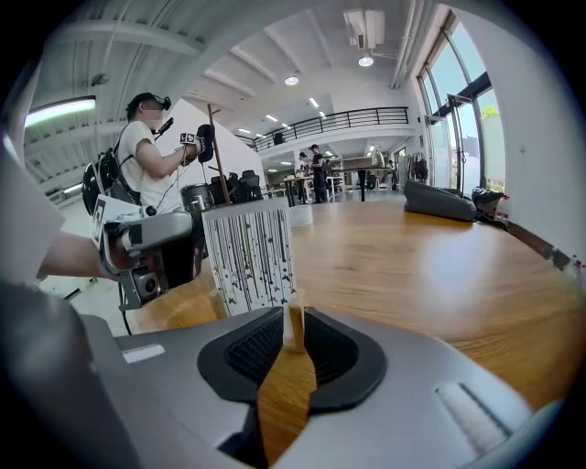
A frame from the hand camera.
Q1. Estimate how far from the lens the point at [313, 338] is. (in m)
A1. 0.085 m

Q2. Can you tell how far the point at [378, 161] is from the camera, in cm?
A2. 137.4 cm

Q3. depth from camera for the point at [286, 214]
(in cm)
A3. 10.6 cm

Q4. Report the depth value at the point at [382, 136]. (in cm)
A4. 415.7 cm

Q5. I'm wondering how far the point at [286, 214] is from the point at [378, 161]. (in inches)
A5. 72.8 in

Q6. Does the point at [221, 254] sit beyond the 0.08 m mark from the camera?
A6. yes

